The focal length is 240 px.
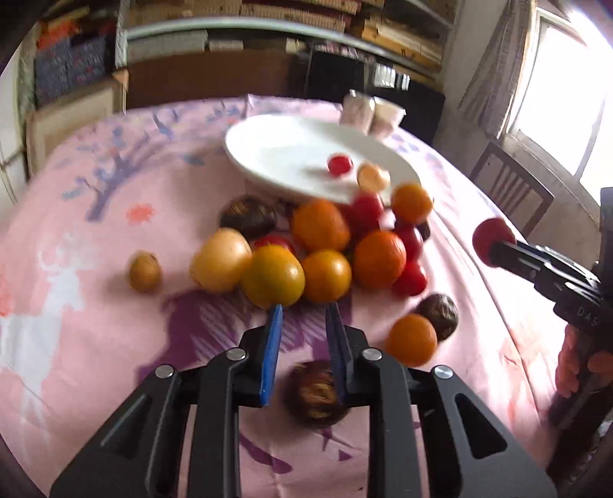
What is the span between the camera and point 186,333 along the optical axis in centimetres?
13.1

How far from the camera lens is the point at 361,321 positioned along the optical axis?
0.162m

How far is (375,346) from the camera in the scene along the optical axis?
0.150 meters

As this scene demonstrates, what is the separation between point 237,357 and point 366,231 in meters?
0.134

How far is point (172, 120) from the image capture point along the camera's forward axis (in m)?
0.350

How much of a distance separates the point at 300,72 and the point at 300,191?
1.094 meters

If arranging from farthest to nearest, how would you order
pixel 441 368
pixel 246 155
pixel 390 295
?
1. pixel 246 155
2. pixel 390 295
3. pixel 441 368

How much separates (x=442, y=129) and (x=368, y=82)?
2.265 ft

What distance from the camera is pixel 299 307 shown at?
0.529 ft

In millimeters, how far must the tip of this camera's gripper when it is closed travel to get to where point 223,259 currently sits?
56

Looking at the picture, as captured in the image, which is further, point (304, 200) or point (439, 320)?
point (304, 200)

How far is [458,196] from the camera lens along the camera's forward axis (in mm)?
335

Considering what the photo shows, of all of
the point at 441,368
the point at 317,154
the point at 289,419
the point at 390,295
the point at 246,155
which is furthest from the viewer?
the point at 317,154

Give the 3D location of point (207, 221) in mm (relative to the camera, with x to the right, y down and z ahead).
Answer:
(-85, -28, 196)

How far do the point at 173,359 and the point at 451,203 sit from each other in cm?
40.0

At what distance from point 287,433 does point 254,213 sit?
0.516 feet

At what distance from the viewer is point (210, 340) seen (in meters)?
0.132

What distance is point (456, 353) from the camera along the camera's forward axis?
0.494ft

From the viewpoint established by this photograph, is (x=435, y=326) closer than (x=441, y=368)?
No

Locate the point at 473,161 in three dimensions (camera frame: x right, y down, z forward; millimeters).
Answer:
(1089, -585, 1140)

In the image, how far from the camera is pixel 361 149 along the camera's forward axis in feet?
1.154

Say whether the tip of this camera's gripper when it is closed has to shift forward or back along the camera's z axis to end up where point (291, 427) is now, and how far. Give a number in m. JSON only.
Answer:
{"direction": "back", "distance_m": 0.024}

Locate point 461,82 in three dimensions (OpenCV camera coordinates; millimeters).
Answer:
(1026, -1106, 958)

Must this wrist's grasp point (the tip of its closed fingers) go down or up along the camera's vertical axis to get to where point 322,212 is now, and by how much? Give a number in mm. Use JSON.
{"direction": "up", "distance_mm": 63}

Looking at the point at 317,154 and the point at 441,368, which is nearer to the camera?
the point at 441,368

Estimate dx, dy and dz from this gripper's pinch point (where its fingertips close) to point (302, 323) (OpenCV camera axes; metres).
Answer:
(0.000, 0.012, 0.023)

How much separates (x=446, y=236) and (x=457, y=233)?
26 mm
